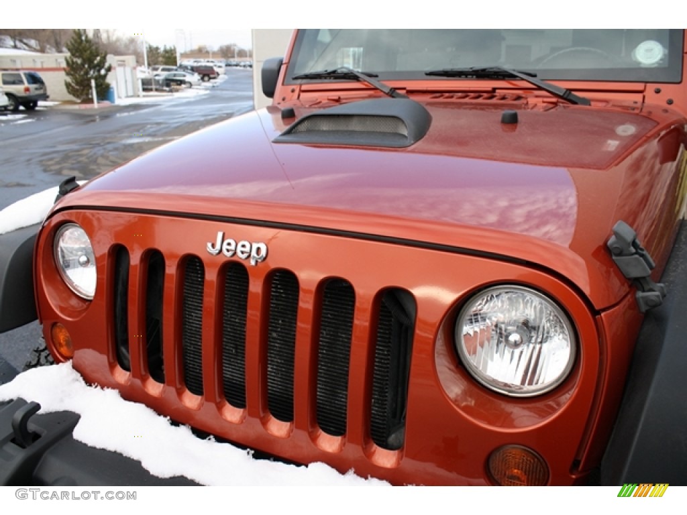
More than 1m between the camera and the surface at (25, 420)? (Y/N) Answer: Y
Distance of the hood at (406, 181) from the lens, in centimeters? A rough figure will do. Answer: Approximately 185cm
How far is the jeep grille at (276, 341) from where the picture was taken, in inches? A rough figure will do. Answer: Approximately 73in
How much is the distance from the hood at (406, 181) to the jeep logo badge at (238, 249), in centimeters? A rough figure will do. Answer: Approximately 35cm
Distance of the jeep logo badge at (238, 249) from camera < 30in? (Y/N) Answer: N
